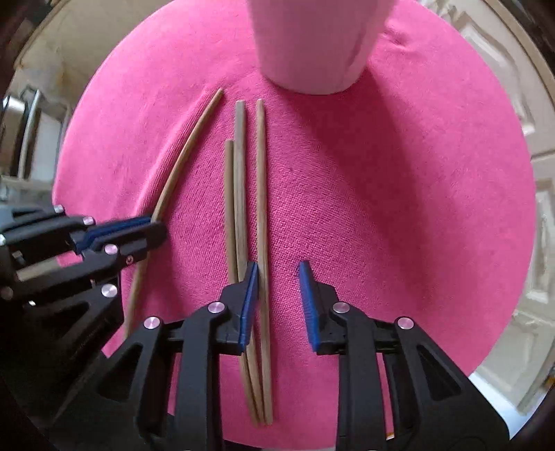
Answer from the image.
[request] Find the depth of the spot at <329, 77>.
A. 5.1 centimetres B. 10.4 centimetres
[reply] B.
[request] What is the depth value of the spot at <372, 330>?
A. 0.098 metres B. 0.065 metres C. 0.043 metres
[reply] B.
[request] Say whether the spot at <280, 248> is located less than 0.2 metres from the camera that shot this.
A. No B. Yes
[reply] B.
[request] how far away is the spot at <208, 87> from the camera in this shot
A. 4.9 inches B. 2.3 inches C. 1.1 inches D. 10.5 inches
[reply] A.
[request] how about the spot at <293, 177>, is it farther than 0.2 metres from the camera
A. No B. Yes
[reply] A.
